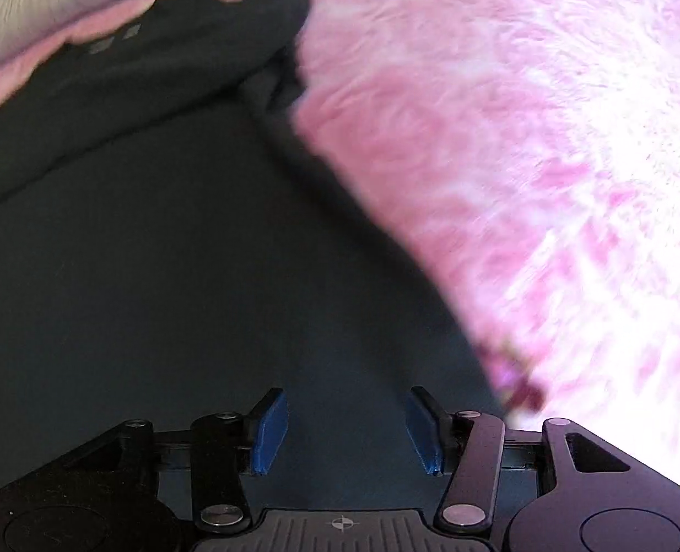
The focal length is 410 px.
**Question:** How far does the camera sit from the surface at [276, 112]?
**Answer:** 28.5 centimetres

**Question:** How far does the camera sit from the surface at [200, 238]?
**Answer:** 23.6 centimetres

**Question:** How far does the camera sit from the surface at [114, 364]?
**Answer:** 20.4 centimetres

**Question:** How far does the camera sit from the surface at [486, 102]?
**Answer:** 27.6 centimetres

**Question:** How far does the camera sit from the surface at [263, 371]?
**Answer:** 19.6 centimetres

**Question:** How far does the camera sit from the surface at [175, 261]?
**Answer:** 23.0 centimetres

